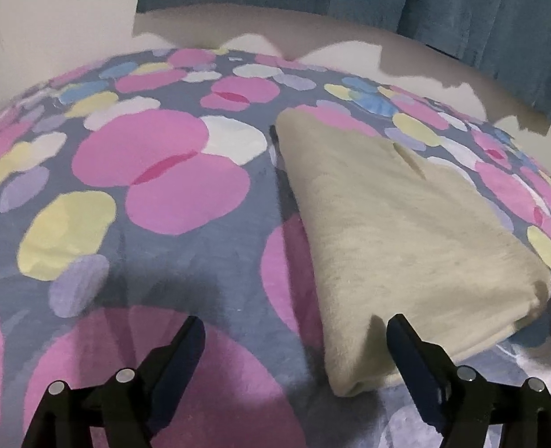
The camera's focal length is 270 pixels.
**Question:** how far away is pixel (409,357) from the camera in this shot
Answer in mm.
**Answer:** 81 mm

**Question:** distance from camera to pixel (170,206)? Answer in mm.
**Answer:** 201 mm

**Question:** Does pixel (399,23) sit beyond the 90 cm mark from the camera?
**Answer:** No

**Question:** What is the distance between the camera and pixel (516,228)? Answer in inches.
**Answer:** 10.5 in

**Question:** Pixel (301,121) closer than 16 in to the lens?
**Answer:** Yes

